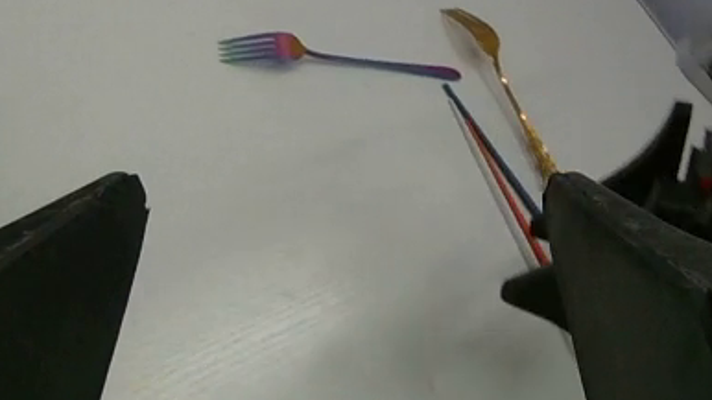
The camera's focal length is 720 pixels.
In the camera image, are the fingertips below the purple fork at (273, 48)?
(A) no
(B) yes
B

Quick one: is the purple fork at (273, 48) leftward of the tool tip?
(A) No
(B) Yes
B

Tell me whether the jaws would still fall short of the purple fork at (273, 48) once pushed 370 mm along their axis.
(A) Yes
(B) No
B

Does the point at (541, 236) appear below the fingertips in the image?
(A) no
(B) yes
B

